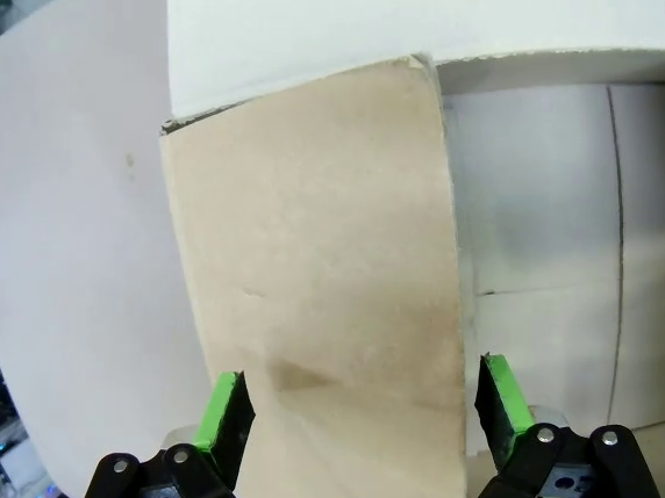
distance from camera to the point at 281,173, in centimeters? 13.0 centimeters
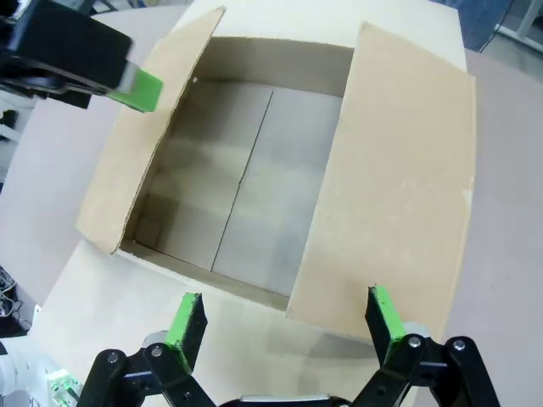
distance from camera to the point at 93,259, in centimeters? 26.8 centimeters
